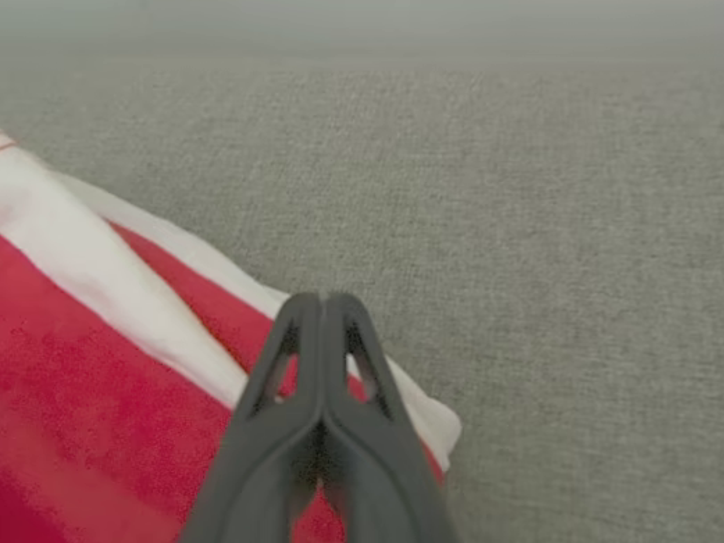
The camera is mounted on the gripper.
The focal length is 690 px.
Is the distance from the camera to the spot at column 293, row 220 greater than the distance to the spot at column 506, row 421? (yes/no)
yes
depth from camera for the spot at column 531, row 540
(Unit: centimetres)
~16.4 cm
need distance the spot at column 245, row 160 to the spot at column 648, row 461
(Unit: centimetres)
~15.9 cm
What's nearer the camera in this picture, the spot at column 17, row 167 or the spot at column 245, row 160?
the spot at column 17, row 167
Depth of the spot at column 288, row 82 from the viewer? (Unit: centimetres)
~27.2 cm
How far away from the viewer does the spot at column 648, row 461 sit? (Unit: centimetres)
~17.2 cm
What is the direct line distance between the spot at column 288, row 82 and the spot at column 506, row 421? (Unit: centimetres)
~16.2 cm
